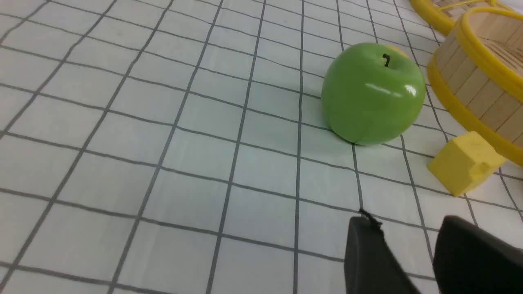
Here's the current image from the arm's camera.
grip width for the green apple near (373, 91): 8 cm
